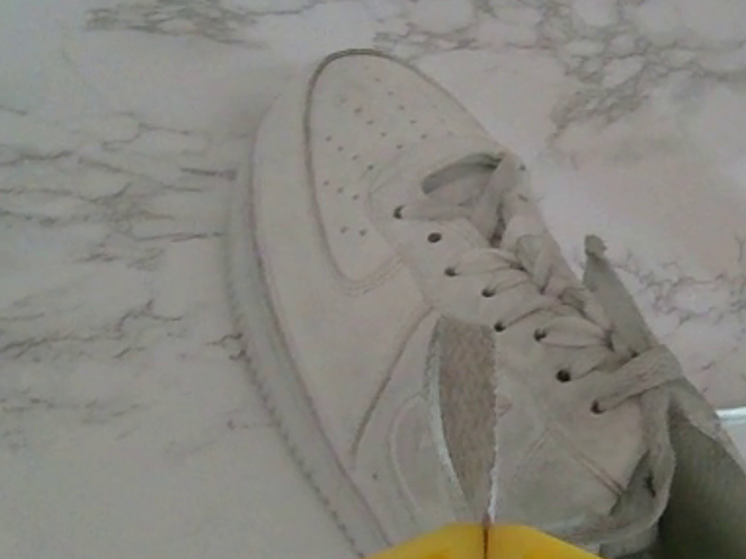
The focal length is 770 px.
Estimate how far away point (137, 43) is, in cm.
30.0
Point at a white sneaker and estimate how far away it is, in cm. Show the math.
Position in the image: (385, 217)
Opposite edges: (293, 447), (553, 242)
Size in the image = √((553 − 293)² + (447 − 242)²) = 331 px
Physical size ≈ 10.1 cm
Distance from the camera = focal length × physical size ÷ size in the image = 770 × 10.1 ÷ 331 = 23.5 cm
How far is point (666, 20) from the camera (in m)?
0.435
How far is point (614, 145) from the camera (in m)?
0.367
